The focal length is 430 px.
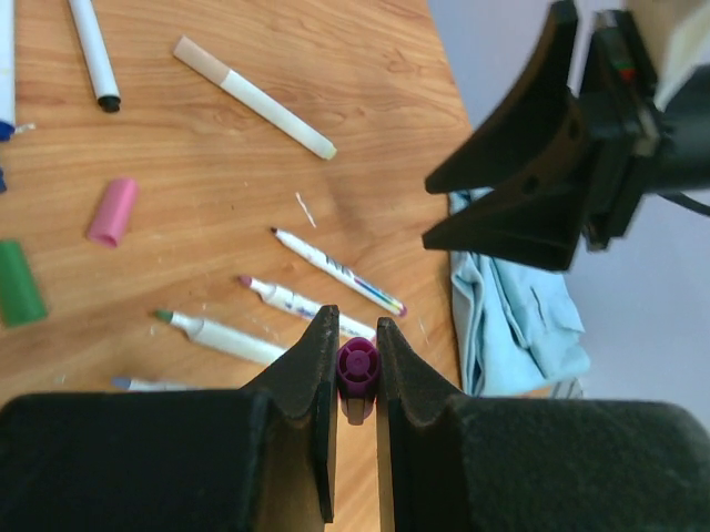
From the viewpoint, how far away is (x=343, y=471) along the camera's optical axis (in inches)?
10.20

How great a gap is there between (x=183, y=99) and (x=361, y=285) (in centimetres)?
15.9

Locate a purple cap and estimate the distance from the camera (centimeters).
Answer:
[357,366], 11.9 centimeters

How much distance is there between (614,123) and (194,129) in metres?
0.20

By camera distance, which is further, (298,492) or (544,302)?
(544,302)

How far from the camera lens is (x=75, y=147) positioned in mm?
189

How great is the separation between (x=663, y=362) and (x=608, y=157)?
1.888 feet

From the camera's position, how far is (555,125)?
230mm

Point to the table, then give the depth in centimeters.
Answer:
(222, 201), 24.3 centimeters

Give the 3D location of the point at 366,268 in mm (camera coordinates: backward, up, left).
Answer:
(-328, 1, -4)

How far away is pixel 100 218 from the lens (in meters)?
0.18

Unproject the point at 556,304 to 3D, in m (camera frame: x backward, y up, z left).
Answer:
(-0.550, -0.044, -0.248)

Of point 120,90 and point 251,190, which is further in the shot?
point 251,190

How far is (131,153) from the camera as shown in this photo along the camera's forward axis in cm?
20.8

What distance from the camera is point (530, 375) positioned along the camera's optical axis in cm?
44.8

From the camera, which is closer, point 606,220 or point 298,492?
point 298,492

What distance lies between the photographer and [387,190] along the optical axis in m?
0.38

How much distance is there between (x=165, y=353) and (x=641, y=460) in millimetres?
200

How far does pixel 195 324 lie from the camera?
0.20 metres
